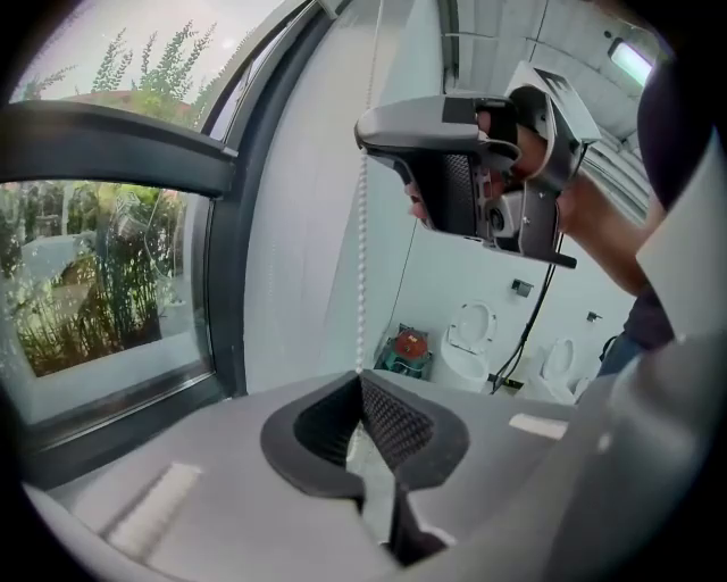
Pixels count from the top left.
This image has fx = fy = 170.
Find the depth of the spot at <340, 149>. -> 22.3 cm
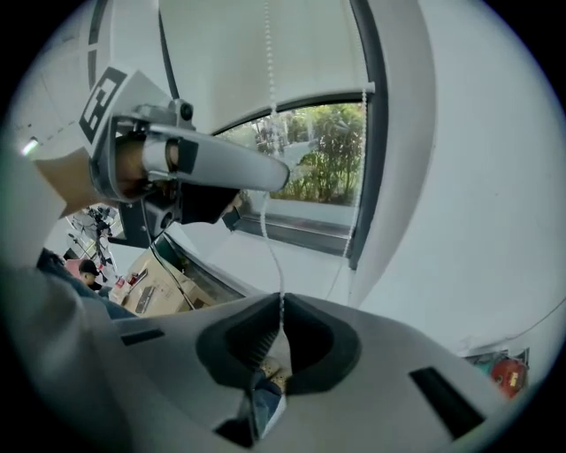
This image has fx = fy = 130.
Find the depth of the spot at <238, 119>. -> 36.1 cm
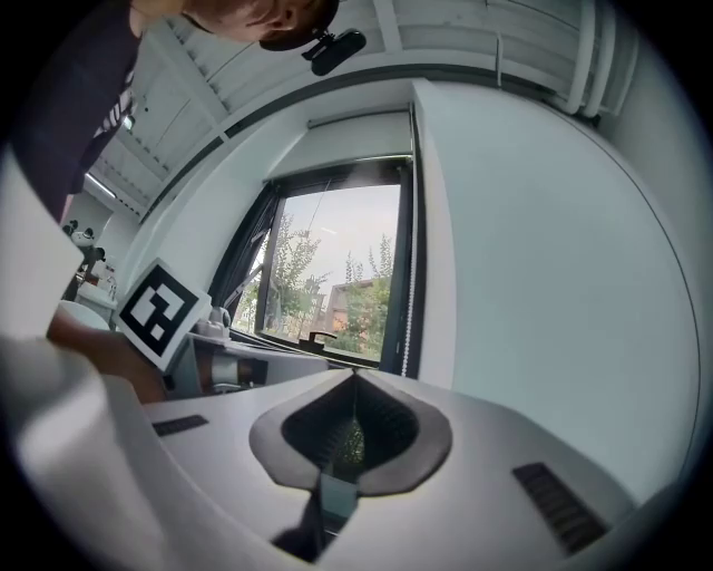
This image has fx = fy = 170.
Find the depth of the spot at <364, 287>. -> 62.3 cm
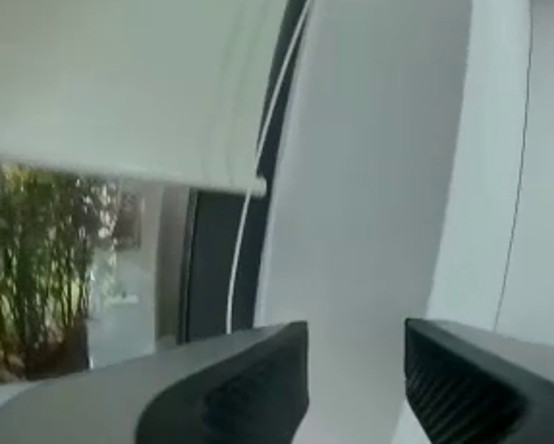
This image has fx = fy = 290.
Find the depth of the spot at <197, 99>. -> 28.9 cm
